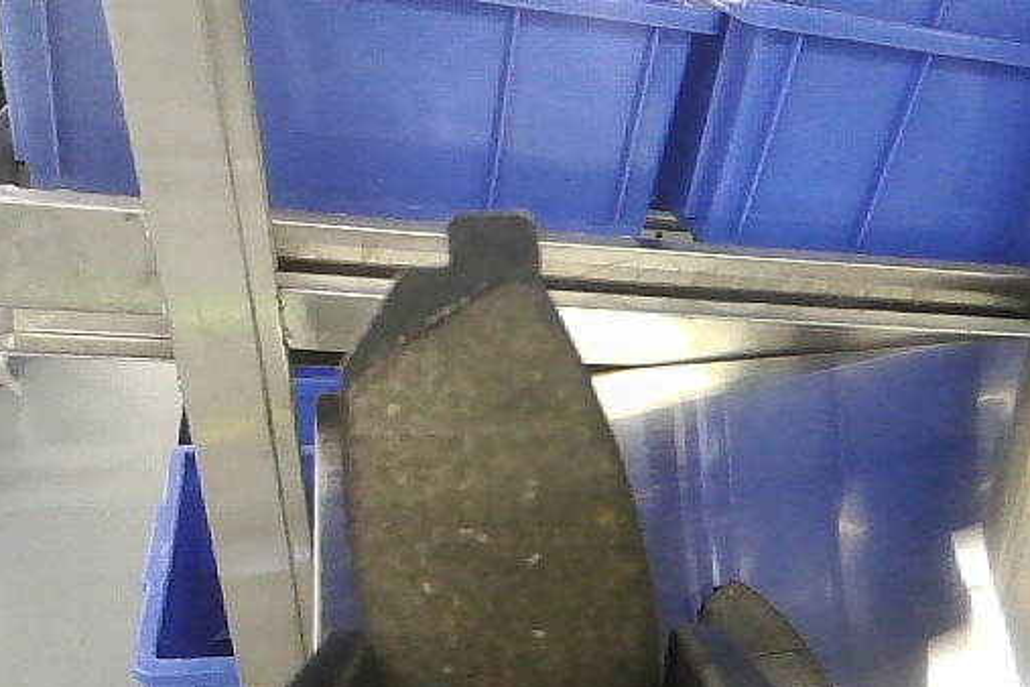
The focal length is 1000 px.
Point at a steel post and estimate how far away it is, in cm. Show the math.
Pixel: (226, 346)
Edges: (174, 359), (283, 342)
Size in the image = √((283 − 174)² + (359 − 342)²) = 110 px
Physical size ≈ 6.2 cm
Depth = focal length × physical size ÷ size in the image = 1000 × 6.2 ÷ 110 = 56.4 cm
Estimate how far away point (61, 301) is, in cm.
60.9
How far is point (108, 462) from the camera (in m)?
2.039
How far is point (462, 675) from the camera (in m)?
0.106
